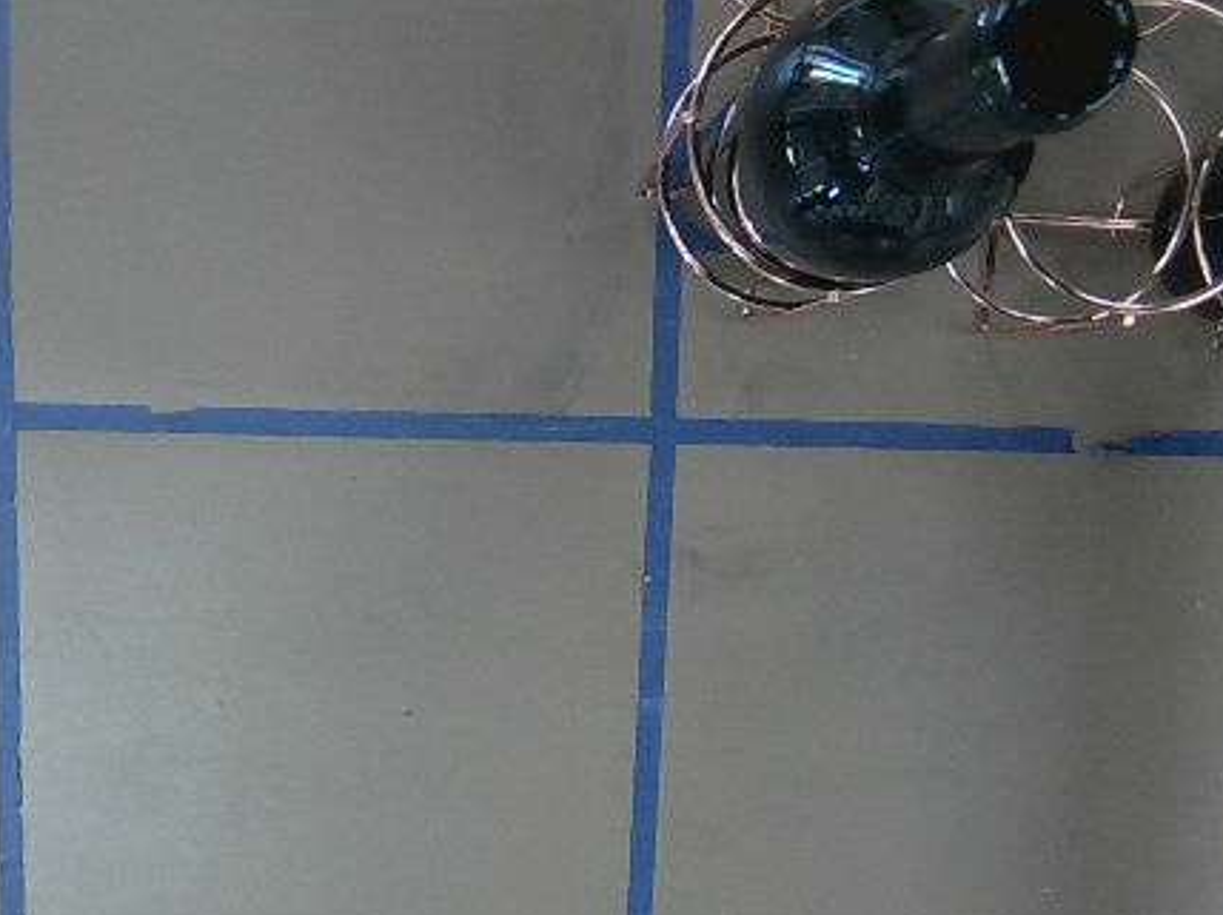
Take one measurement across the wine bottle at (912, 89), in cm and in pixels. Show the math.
True size ≈ 6.4 cm
Edge pixels: (819, 4), (1015, 183)
Size in the image = √((1015 - 819)² + (183 - 4)²) = 265 px
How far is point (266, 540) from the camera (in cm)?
49.3
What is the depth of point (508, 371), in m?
0.48
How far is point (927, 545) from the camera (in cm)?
49.7
